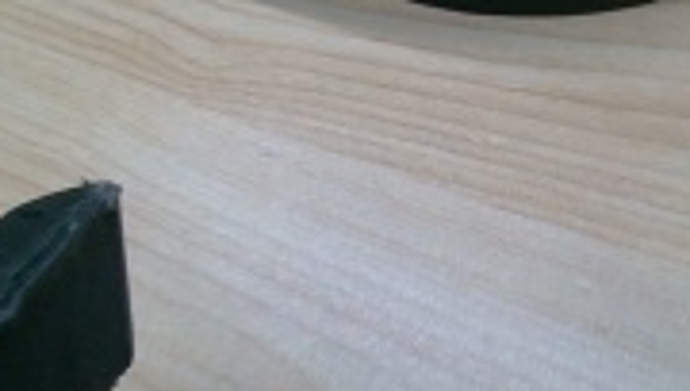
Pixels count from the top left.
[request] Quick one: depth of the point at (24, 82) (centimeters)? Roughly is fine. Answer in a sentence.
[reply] I'd say 18 cm.
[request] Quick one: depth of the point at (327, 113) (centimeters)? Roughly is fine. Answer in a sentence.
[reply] I'd say 17 cm.
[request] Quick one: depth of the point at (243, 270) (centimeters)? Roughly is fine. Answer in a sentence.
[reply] I'd say 15 cm.
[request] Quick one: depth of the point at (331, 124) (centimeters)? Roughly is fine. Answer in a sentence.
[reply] I'd say 17 cm.
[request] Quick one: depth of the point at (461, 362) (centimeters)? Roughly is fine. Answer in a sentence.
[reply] I'd say 14 cm.
